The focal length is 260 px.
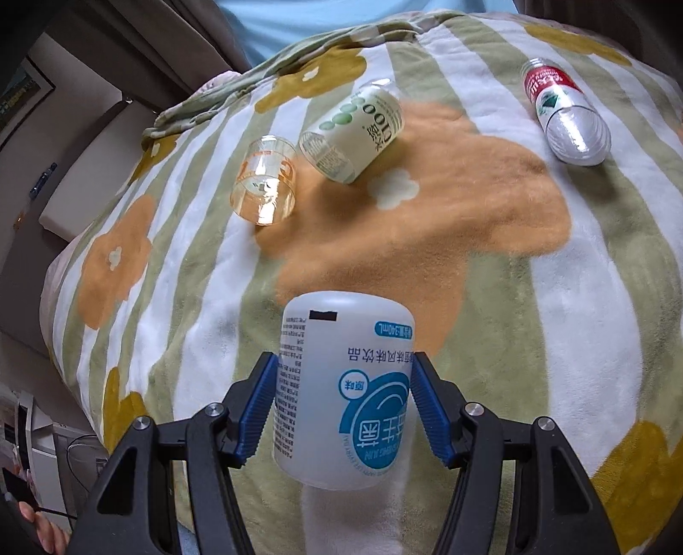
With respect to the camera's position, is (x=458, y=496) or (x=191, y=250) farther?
(x=191, y=250)

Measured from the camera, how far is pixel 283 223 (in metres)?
0.23

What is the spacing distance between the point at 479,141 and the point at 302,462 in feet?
0.83

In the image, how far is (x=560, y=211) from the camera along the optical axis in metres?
0.12

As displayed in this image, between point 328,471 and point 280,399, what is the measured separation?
3.5 centimetres

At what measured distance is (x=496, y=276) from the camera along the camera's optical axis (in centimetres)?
13.1

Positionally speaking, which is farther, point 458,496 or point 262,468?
point 262,468

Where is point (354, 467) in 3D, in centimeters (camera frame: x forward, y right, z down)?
(8.1, 0.5, 6.5)

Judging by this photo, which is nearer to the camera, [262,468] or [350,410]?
[350,410]

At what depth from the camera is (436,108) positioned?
21.8 cm

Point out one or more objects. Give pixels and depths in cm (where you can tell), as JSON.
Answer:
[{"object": "green-dotted white cup", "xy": [352, 135], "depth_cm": 17.7}, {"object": "blue label", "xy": [342, 393], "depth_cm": 8.8}, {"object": "striped flower blanket", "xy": [427, 222], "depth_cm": 16.4}, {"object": "clear orange-printed cup", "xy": [265, 186]}, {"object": "red-labelled bottle", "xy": [563, 113]}]

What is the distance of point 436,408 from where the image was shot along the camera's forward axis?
0.08m

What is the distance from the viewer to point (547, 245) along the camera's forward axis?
121 mm

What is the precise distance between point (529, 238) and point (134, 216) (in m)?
0.62

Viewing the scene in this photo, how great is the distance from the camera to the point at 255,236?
0.24 meters

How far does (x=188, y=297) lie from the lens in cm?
24.9

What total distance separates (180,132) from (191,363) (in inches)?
27.87

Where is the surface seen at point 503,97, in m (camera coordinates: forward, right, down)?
(0.183, 0.176, -0.211)
